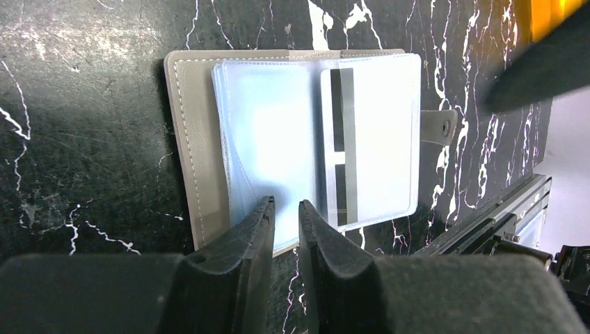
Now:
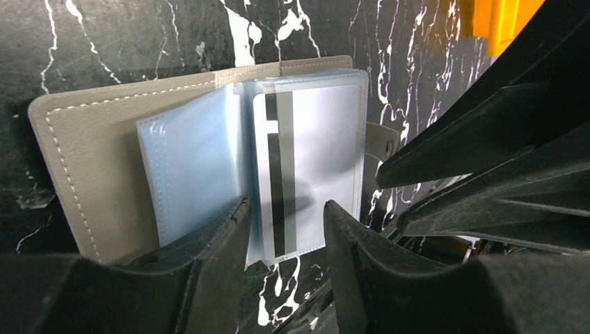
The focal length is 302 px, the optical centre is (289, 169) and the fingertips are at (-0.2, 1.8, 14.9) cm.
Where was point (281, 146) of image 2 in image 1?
[344, 121]
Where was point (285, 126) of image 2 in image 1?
[347, 102]
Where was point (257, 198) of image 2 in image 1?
[322, 168]
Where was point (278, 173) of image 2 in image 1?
[341, 146]
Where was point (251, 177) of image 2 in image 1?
[318, 149]
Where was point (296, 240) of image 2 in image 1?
[357, 211]
